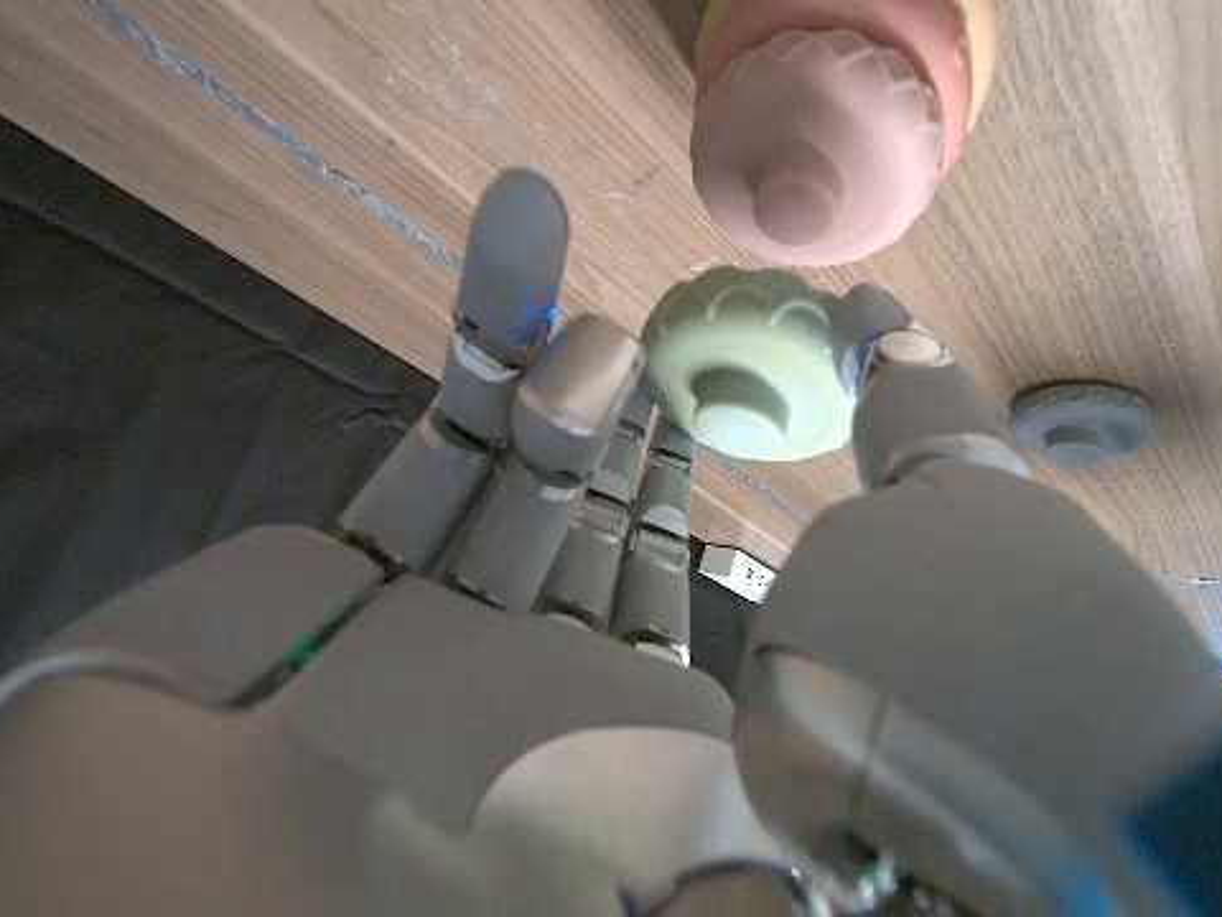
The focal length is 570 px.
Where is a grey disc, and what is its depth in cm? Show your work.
Location: (1073, 424)
Edge pixels: (1083, 380), (1083, 467)
Size in pixels = 467 − 380 = 87 px
Real size ≈ 4.5 cm
Distance = focal length × real size ÷ size in pixels = 570 × 4.5 ÷ 87 = 29.5 cm
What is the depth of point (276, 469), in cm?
55.0
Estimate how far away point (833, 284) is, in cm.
28.6
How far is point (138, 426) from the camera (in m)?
0.49
